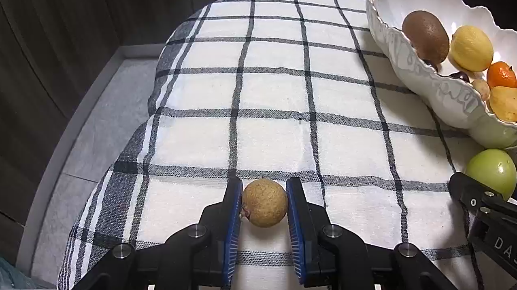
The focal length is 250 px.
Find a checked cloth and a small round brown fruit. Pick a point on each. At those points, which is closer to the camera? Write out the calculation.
Checked cloth: at (267, 98), depth ~ 20.1 cm
Small round brown fruit: at (264, 202), depth ~ 10.7 cm
Comparison: 10.7 < 20.1
Closer: small round brown fruit
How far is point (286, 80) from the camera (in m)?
0.215
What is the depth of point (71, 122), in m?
0.693
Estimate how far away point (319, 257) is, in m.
0.068
